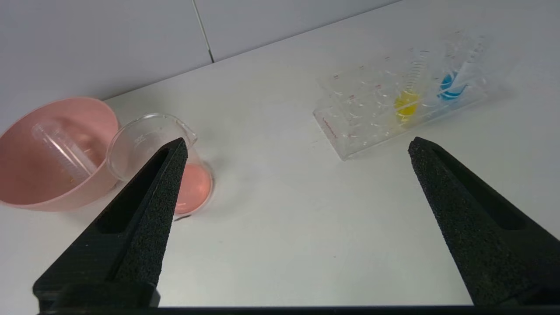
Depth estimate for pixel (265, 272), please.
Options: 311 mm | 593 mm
311 mm
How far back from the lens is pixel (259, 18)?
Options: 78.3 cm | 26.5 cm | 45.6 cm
45.6 cm
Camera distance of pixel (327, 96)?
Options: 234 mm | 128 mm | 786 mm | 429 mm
429 mm
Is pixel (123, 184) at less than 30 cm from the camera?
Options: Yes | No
No
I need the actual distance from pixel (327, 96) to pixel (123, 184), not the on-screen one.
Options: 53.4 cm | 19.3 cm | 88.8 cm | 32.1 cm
32.1 cm
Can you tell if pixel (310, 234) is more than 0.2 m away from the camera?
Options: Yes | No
Yes
